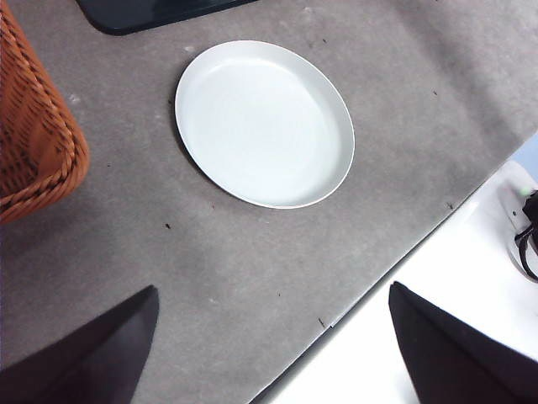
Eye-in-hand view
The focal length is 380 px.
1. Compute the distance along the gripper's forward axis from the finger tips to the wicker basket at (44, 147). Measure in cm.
16.5
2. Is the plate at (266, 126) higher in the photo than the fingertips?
yes
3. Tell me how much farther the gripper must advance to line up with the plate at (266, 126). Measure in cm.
29.0
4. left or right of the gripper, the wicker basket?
left
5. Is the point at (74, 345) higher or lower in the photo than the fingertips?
lower
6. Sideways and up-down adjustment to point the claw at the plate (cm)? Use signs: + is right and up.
[-1.1, 0.7]
